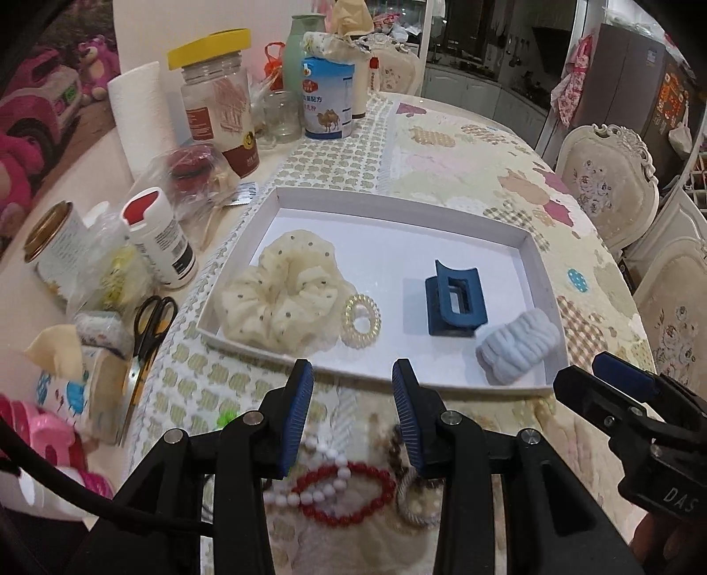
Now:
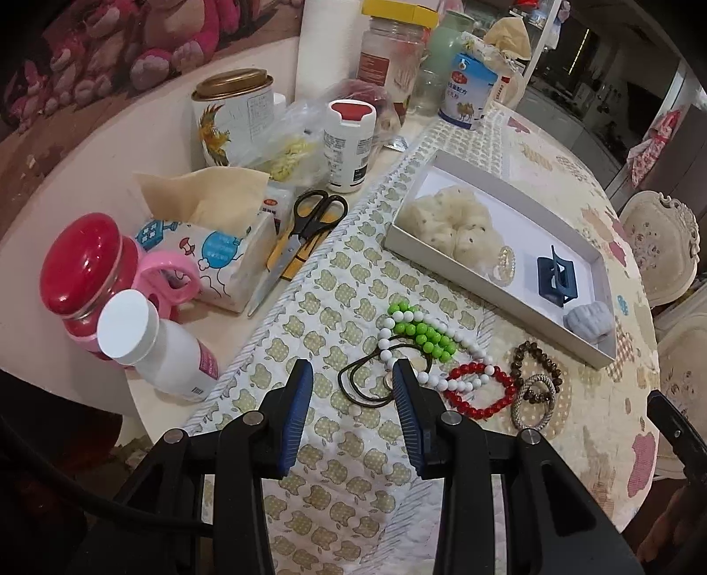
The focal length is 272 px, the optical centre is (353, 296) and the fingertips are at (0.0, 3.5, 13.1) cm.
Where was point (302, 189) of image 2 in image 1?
[141, 300]
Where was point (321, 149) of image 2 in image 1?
[137, 255]
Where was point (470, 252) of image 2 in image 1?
[292, 331]
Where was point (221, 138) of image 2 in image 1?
[54, 286]
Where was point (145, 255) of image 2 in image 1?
[32, 418]
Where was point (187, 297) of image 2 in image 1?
[72, 440]
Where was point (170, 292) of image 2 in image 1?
[60, 439]
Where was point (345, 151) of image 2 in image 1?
[150, 252]
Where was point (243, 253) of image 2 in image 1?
[88, 399]
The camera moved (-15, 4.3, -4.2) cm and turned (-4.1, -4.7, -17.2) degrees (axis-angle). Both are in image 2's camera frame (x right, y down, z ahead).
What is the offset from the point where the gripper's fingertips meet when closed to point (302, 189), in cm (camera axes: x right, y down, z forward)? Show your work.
Same point in image 1: (141, 300)
Lens distortion: too large to triangulate
Depth: about 29.1 cm
Right of the camera: about -5.8 cm
Down from the camera: about -12.2 cm
Offset = (right, down, depth) - fingertips = (-5.8, -12.2, 29.1) - (0.0, 3.5, 13.1) = (-5.8, -15.7, 16.0) cm
If I closed now, would that point be between the fingertips? no
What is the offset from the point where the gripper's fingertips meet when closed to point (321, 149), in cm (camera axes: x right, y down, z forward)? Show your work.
Same point in image 1: (137, 255)
Lens distortion: too large to triangulate
Depth: about 27.2 cm
Right of the camera: about -3.6 cm
Down from the camera: about -16.5 cm
Offset = (right, down, depth) - fingertips = (-3.6, -16.5, 27.2) - (0.0, 3.5, 13.1) = (-3.6, -20.0, 14.1) cm
If I closed now, would that point be between the fingertips? no
